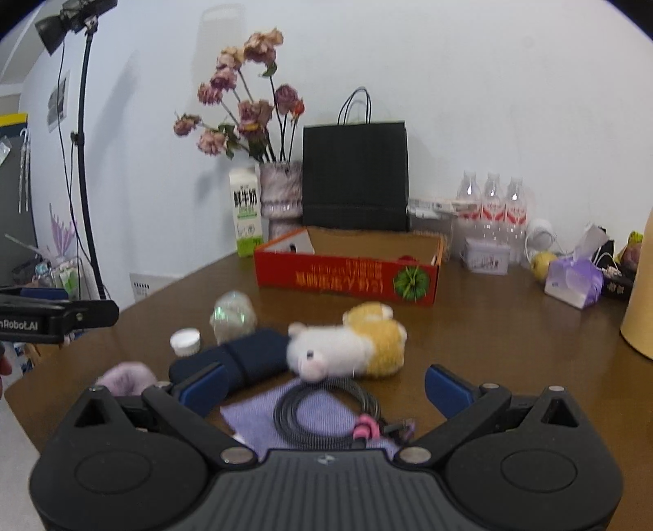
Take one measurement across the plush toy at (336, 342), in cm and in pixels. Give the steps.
Physical size ≈ 12.1 cm
Opposite edges: (288, 346), (406, 337)
Size in pixels = √((406 − 288)² + (346 − 337)²) = 118 px
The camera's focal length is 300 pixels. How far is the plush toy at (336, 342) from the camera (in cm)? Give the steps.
Depth = focal length × physical size / size in pixels = 300 × 12.1 / 118 = 30.8 cm
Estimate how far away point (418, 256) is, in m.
0.668
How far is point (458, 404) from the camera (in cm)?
9.7
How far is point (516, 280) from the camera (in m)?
0.578
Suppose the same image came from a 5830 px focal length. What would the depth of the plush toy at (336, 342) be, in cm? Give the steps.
Depth = focal length × physical size / size in pixels = 5830 × 12.1 / 118 = 597.8 cm
